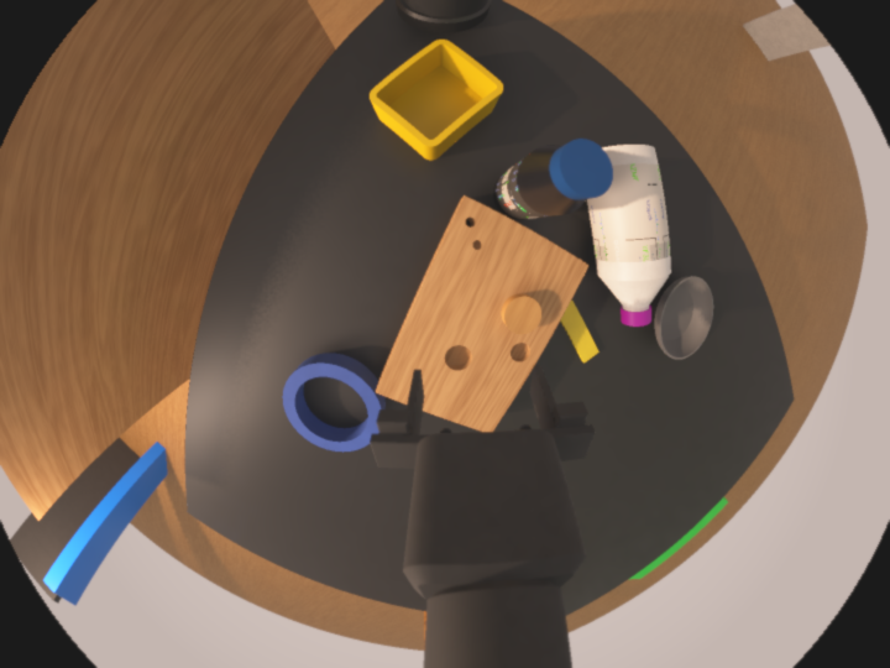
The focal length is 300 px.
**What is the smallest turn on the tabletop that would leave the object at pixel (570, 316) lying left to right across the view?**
54 deg.

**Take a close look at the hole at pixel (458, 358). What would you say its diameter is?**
2.3 cm.

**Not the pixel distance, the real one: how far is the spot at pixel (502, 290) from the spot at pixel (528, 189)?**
9.0 cm.

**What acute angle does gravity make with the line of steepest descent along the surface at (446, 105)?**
90 deg.

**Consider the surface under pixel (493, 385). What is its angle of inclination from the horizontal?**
0 deg.

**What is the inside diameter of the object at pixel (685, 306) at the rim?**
8.9 cm.

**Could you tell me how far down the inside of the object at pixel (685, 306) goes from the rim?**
2.2 cm.

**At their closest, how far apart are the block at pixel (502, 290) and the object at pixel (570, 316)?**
0.6 cm.

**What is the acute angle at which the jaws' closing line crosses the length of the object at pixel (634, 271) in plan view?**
80 deg.

